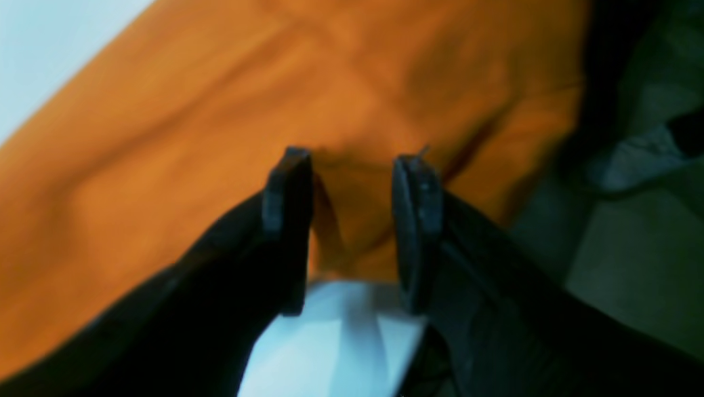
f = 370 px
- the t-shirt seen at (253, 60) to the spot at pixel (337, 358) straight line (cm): 11
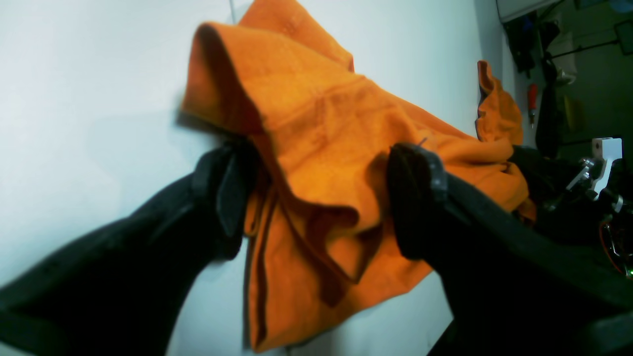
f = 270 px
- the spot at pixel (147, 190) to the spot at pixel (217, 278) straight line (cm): 4
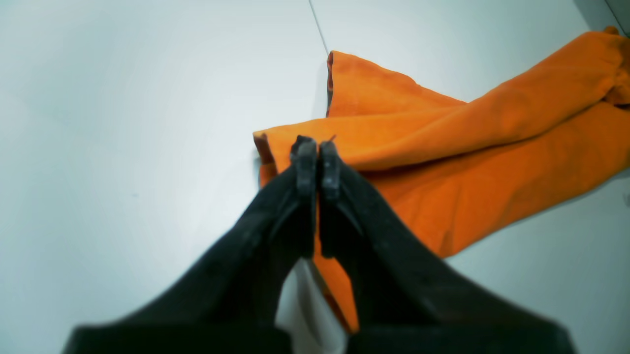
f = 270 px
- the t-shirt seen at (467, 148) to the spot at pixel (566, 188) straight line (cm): 11
